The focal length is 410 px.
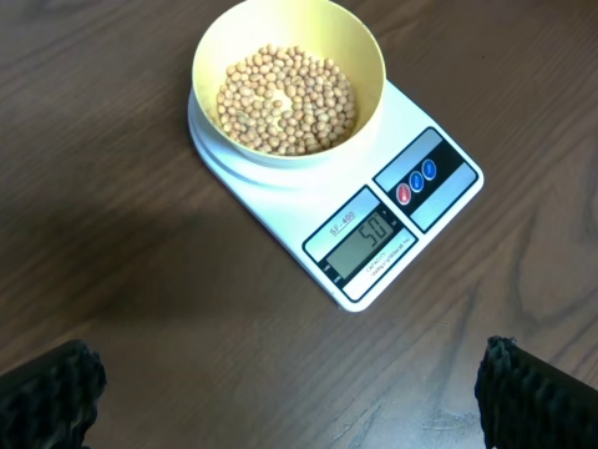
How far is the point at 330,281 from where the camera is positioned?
0.275 metres

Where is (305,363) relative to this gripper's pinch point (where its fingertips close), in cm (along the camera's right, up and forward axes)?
(0.7, -6.1, 17.9)

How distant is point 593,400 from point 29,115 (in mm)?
385

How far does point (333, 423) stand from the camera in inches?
10.40

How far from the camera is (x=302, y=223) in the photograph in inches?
11.10

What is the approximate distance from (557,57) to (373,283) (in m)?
0.281

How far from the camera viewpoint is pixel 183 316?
0.916 ft

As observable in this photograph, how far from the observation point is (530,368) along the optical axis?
0.264 feet

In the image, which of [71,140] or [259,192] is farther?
[71,140]

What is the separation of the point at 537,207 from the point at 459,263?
0.083m

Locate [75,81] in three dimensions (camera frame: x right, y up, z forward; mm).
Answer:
(-186, 119, 332)

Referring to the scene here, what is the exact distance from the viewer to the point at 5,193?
29.9 cm

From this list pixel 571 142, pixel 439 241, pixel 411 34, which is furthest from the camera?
pixel 411 34

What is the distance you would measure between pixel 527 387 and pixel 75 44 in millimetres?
401

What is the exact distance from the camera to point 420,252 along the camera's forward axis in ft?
0.996

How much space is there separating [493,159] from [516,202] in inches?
1.57

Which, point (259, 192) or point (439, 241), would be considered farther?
point (439, 241)

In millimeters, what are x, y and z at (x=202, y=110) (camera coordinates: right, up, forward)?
(-59, 70, 247)

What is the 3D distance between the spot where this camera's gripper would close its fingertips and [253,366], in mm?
190

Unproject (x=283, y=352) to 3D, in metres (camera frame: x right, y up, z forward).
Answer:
(-0.011, -0.087, 0.276)

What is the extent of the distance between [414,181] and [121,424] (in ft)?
0.853

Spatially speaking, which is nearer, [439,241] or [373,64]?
[373,64]

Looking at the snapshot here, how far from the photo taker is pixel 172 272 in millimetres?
288

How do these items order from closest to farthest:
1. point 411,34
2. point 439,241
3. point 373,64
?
point 373,64, point 439,241, point 411,34

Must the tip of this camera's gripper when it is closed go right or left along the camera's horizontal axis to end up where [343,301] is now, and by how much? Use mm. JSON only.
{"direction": "right", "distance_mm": 32}

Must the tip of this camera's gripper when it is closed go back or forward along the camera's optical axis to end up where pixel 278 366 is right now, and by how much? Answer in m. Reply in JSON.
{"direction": "forward", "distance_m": 0.178}

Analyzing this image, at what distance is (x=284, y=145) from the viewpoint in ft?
0.913
